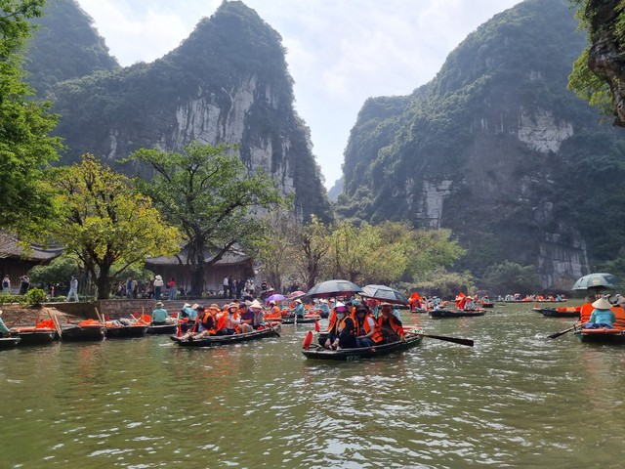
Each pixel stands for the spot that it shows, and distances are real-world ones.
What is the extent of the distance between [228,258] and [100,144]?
40623 millimetres

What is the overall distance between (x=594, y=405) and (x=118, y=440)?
7.21m

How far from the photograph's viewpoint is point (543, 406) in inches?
286

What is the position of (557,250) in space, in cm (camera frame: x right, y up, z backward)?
(4278, -282, -7912)

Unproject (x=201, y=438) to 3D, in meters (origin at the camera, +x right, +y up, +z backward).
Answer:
(-1.47, -2.70, -6.00)

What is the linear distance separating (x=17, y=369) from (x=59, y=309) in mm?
10382

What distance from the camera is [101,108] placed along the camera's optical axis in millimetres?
68750

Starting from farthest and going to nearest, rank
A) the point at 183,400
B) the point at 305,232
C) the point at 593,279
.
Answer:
1. the point at 305,232
2. the point at 593,279
3. the point at 183,400

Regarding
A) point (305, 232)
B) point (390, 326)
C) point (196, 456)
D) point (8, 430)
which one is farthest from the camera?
point (305, 232)

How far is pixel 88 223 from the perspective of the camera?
1981 centimetres

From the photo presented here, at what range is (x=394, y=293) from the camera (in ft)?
50.3

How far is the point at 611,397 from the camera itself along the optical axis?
25.8ft

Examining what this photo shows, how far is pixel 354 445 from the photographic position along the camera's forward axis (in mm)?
5770

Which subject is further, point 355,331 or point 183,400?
point 355,331

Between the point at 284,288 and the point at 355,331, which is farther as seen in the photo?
the point at 284,288

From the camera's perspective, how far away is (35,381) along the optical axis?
31.7 ft

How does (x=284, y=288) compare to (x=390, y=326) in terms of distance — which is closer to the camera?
(x=390, y=326)

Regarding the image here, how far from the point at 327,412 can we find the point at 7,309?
1686cm

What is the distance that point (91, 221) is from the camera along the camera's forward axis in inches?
786

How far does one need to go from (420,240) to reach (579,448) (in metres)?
62.2

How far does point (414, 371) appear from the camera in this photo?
34.4 feet

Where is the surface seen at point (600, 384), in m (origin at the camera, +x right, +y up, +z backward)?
(5.60, -2.92, -8.81)

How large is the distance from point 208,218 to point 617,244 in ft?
227
